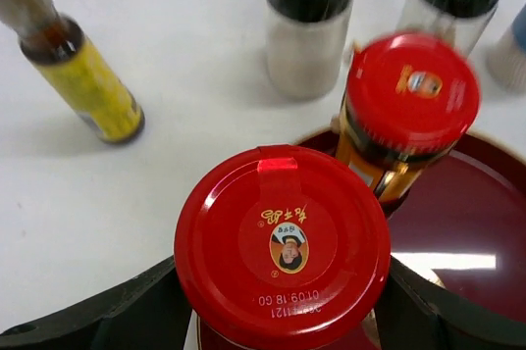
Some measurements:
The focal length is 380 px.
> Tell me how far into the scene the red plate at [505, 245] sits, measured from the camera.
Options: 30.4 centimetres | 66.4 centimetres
30.4 centimetres
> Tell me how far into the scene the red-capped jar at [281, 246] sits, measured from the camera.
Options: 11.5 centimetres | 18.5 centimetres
11.5 centimetres
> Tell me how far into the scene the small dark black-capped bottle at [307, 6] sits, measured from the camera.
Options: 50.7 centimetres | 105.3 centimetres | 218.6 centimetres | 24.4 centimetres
24.4 centimetres
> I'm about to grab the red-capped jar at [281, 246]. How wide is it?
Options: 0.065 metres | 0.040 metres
0.065 metres
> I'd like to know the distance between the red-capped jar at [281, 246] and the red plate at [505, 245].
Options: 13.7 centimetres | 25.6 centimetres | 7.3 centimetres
25.6 centimetres
